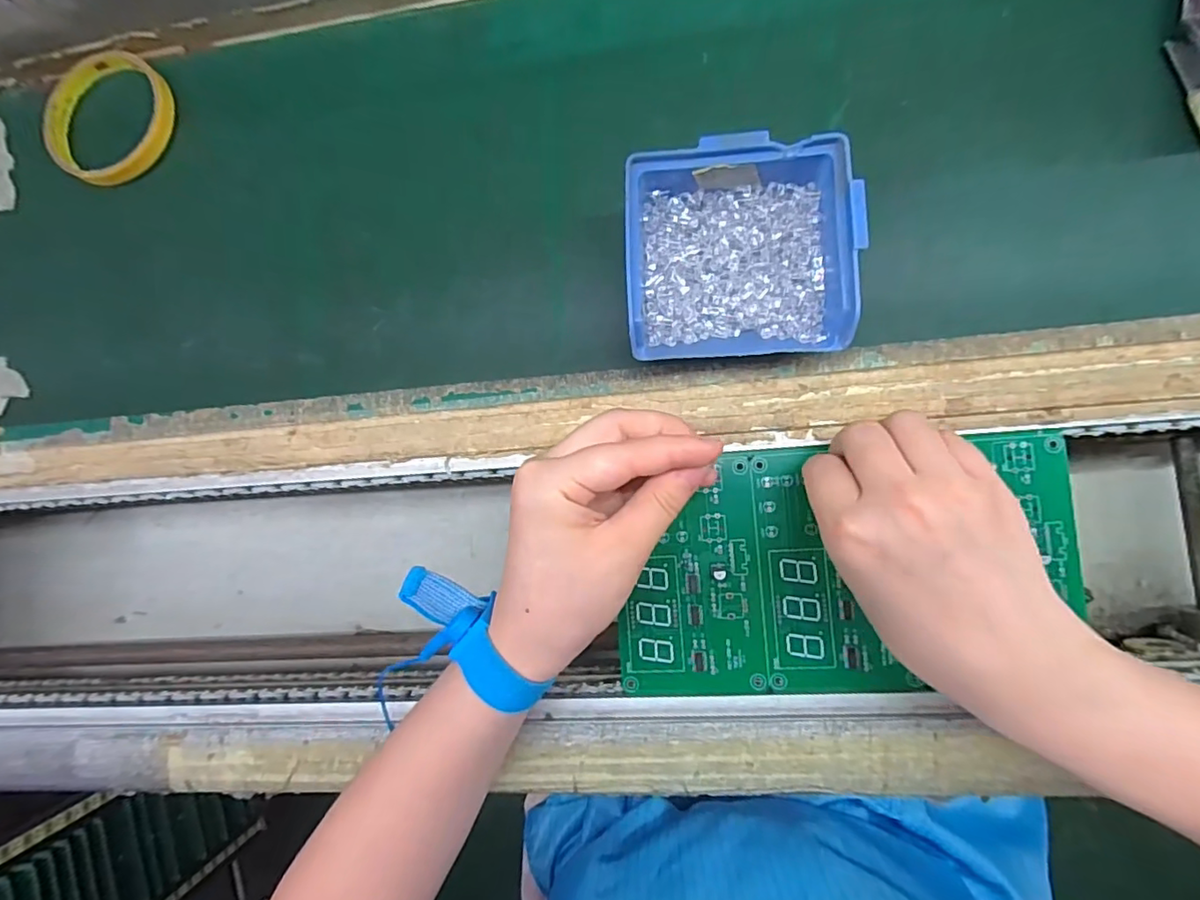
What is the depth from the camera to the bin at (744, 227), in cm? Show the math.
Edges: (624, 244), (869, 244)
True size parallel to the image plane ≈ 12.1 cm
Apparent size = 869 − 624 = 245 px
Focal length ≈ 560 px
Distance from the camera = focal length × true size ÷ apparent size = 560 × 12.1 ÷ 245 = 27.7 cm
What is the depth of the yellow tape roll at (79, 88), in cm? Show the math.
Edges: (109, 50), (109, 187)
True size parallel to the image plane ≈ 8.8 cm
Apparent size = 187 − 50 = 137 px
Distance from the camera = focal length × true size ÷ apparent size = 560 × 8.8 ÷ 137 = 36.0 cm
